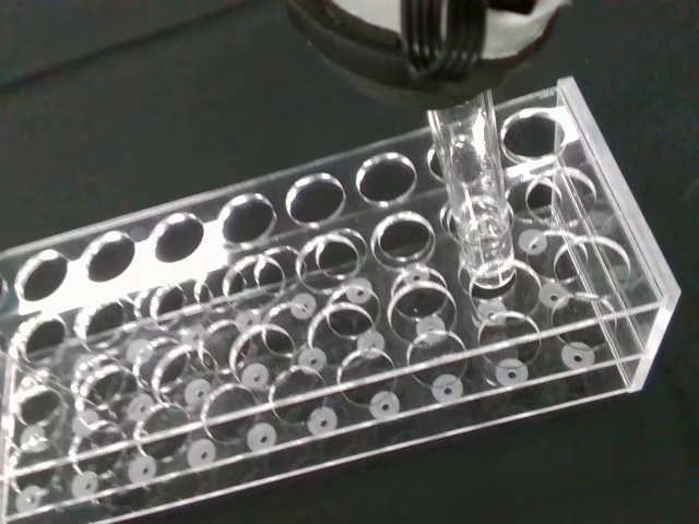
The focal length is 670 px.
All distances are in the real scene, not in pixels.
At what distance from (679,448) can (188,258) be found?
172 mm

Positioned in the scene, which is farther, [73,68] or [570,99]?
[73,68]

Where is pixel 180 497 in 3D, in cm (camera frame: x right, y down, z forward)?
(-6.3, 8.7, 24.9)

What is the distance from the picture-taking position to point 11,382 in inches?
10.86

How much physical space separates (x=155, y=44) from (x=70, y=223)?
121 mm

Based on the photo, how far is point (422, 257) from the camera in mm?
220

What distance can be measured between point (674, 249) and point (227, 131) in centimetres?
21.1

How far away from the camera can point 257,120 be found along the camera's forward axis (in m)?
0.336

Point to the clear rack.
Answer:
[329, 329]

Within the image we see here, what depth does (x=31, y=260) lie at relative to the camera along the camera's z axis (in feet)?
0.756

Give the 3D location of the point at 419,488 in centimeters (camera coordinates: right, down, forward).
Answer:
(2.3, 7.8, 23.2)

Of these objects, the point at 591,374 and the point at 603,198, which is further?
the point at 591,374

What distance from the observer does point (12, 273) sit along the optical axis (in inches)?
9.19

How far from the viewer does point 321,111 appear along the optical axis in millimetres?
329

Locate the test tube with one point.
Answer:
(473, 186)

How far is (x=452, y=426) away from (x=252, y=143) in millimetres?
171

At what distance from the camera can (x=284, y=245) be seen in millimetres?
213

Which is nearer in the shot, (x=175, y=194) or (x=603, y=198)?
(x=603, y=198)

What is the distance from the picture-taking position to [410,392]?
0.246m
